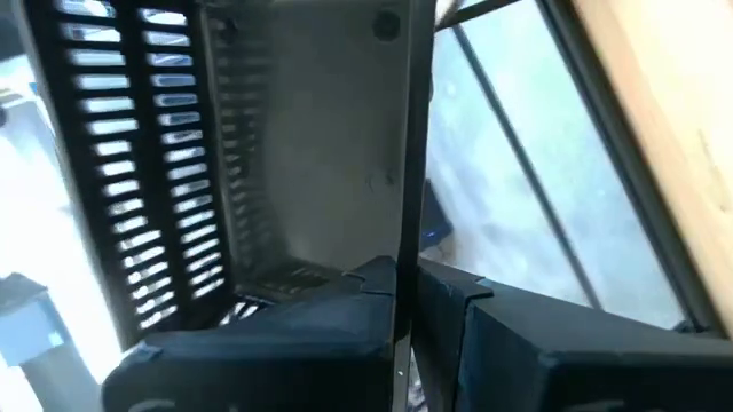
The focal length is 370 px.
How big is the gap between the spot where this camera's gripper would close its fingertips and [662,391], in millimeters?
75

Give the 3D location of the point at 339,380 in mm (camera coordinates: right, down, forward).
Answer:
(-3, 17, 36)

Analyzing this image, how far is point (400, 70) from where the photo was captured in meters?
0.157

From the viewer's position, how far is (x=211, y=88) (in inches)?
7.67

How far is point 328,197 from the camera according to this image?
0.186m

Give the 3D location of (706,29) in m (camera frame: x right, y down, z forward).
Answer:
(0.223, -0.119, 0.243)

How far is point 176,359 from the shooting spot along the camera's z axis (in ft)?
0.115

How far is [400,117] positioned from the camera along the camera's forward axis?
16.2 cm

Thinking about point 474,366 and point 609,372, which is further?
point 474,366

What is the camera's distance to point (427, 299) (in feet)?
0.266

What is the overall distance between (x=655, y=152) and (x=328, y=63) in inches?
11.72

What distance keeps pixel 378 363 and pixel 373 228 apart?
0.474 feet

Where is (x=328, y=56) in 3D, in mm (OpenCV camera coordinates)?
(-19, -69, 169)

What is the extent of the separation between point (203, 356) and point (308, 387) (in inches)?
0.41

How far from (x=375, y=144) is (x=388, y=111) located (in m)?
0.016

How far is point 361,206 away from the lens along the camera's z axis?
0.590 ft

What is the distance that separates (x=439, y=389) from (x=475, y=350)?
0.074 ft

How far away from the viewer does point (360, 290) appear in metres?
0.069

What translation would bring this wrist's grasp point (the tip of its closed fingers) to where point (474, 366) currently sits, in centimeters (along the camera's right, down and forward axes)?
(0.6, 0.5, -5.3)

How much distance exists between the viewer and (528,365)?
0.137ft
